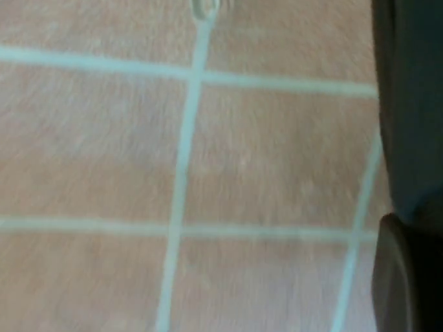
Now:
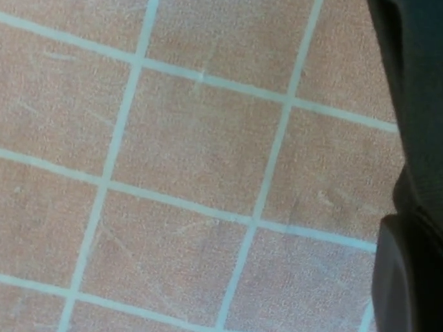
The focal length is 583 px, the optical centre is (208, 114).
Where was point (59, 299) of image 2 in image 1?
out of view
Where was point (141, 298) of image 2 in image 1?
out of view
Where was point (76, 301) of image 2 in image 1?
out of view
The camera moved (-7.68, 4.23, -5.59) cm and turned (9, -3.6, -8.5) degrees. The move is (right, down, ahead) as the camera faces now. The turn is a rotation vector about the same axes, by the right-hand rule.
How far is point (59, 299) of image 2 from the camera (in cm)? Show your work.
Same point in image 1: out of view, so can't triangulate
Depth by eye ≈ 18.4 cm
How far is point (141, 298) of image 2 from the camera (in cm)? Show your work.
Same point in image 1: out of view, so can't triangulate
Depth by eye ≈ 18.7 cm
